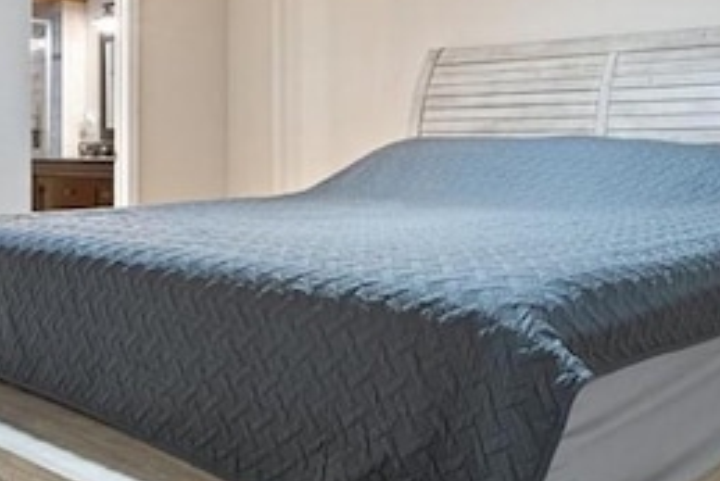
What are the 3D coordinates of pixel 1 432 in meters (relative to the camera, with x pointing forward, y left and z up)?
(1.72, 0.64, -0.34)

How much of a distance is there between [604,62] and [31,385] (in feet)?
7.49

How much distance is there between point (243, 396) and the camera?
55.7 inches

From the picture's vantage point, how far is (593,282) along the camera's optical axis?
1276 millimetres

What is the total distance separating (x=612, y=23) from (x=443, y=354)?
8.47ft

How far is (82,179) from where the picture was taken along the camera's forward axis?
5.48m

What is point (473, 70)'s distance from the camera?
3674mm

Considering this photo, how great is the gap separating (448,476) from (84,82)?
6091 mm

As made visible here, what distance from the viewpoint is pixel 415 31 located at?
407 centimetres

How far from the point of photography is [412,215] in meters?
2.40

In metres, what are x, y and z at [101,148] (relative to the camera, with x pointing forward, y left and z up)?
(6.53, 1.81, 0.67)

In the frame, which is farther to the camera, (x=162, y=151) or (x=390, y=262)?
(x=162, y=151)

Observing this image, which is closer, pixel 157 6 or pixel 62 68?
pixel 157 6

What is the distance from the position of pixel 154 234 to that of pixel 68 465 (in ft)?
1.68

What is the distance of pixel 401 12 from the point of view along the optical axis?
4.13 m

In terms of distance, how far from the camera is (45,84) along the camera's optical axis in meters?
6.71

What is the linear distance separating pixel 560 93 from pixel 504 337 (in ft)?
7.94

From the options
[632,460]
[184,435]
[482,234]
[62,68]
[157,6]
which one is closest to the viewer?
[632,460]

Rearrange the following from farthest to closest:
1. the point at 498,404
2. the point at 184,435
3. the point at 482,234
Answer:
1. the point at 482,234
2. the point at 184,435
3. the point at 498,404

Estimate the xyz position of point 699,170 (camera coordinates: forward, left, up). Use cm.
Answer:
(251, -100, 21)

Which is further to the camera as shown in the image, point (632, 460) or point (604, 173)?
point (604, 173)

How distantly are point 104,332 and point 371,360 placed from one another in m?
0.68

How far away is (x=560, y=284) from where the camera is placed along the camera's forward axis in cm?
124
